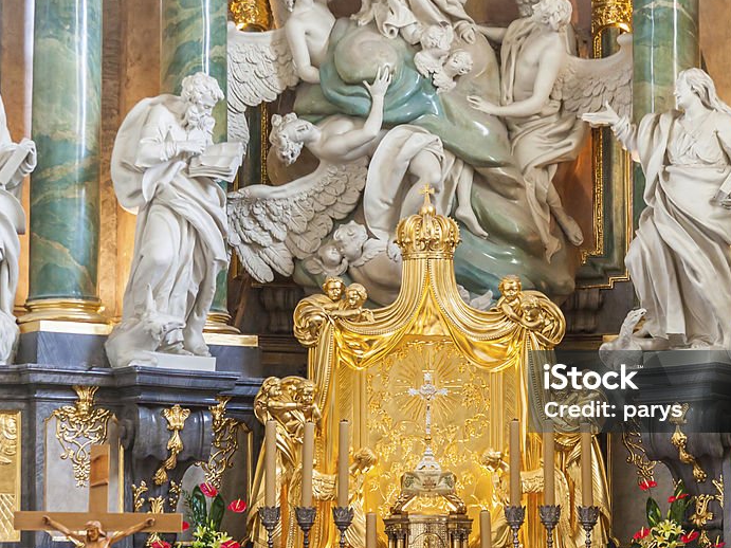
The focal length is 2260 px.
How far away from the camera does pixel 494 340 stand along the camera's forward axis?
16310mm

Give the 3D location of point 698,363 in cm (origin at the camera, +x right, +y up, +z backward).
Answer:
(228, -61, -1535)

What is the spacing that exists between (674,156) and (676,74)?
1187mm

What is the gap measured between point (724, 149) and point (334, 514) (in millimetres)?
3663

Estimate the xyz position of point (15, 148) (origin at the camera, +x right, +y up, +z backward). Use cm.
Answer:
(-241, 86, -1557)

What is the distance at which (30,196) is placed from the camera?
16252mm

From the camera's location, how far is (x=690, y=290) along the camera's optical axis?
15.5 metres

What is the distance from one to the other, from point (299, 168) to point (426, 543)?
3.54 m

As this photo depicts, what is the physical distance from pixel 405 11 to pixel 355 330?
8.53 feet

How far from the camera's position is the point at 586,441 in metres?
15.2

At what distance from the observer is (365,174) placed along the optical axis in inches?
678

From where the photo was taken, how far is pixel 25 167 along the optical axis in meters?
15.6

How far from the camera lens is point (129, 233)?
54.1 feet

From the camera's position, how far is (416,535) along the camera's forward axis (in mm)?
15428

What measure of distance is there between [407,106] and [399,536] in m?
3.52

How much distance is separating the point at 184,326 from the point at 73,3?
2508 millimetres

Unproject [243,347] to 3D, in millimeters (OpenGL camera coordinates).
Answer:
(-887, -536, -16481)

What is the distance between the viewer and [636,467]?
16.3m
